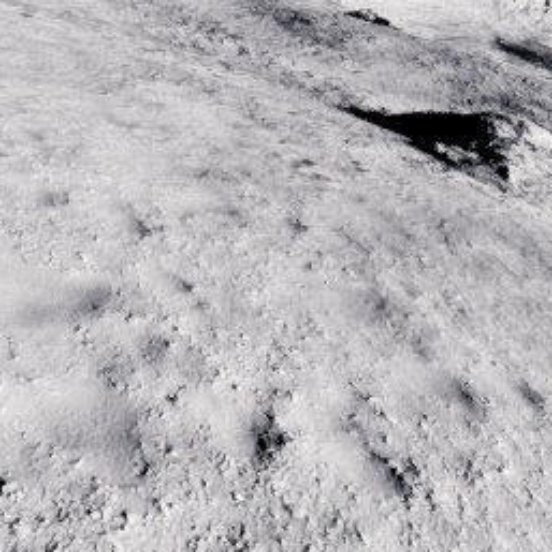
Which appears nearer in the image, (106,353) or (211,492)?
(211,492)

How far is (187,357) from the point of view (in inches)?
232

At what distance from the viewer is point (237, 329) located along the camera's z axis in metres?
6.75

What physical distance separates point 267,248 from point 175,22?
42.2 metres

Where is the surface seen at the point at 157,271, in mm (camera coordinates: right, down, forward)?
(-1280, -51, 7178)

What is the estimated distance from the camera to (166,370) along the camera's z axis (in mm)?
5556

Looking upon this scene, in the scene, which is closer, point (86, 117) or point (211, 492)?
point (211, 492)

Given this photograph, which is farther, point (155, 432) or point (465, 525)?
point (465, 525)

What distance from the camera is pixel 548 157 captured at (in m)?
31.5

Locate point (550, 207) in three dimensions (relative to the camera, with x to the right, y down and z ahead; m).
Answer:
(8.80, -2.31, 24.29)

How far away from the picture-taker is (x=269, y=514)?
4.58m

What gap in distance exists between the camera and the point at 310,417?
587cm

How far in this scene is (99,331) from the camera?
5.62 metres

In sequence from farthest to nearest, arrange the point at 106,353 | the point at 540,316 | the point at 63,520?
the point at 540,316
the point at 106,353
the point at 63,520

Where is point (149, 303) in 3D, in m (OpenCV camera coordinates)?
(-1.23, 0.26, 6.44)

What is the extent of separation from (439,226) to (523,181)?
1203 cm

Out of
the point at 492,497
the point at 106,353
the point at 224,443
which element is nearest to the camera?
the point at 224,443

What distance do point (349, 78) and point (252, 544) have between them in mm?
46853

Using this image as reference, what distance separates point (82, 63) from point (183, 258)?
11.1m

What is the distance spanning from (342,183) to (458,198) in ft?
17.5

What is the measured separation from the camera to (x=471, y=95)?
55.0 meters

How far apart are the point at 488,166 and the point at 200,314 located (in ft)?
71.7

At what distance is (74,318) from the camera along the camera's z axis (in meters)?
5.62
